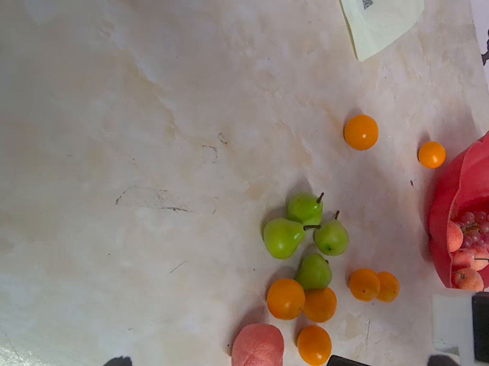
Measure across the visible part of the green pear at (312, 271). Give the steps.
Physical size ≈ 3.1 cm
Opposite edges: (301, 260), (327, 286)
Size in the image = √((327 - 301)² + (286 - 260)²) = 37 px
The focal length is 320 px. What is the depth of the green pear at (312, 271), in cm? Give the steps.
Depth = focal length · physical size / size in the image = 320 · 3.1 / 37 = 26.8 cm
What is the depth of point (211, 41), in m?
0.225
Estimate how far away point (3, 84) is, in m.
0.156
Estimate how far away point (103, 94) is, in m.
0.185
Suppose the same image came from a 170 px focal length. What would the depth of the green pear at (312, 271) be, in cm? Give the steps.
Depth = focal length · physical size / size in the image = 170 · 3.1 / 37 = 14.2 cm
